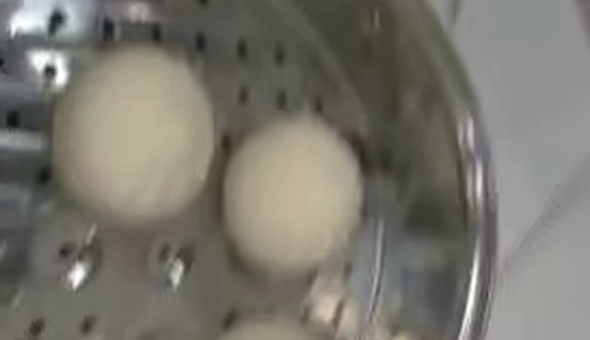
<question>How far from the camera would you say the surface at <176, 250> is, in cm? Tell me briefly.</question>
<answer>The distance from the camera to the surface at <176, 250> is 35 centimeters.</answer>
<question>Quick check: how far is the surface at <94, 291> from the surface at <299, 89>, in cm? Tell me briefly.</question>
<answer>As the crow flies, the surface at <94, 291> to the surface at <299, 89> is 16 centimeters.</answer>
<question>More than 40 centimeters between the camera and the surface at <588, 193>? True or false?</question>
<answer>true</answer>
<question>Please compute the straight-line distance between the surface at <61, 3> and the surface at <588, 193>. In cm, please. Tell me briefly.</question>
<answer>Straight-line distance, the surface at <61, 3> to the surface at <588, 193>: 61 centimeters.</answer>
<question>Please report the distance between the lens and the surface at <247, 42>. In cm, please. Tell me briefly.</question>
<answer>Along the camera's viewing axis, the surface at <247, 42> is 38 centimeters out.</answer>
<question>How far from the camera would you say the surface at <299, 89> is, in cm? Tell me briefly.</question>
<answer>Measured from the camera, the surface at <299, 89> is 40 centimeters away.</answer>
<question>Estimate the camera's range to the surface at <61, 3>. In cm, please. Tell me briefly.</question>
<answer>The distance from the camera to the surface at <61, 3> is 31 centimeters.</answer>
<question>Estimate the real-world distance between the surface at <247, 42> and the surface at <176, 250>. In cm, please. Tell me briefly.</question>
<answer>The surface at <176, 250> lies at a distance from the surface at <247, 42> of about 11 centimeters.</answer>
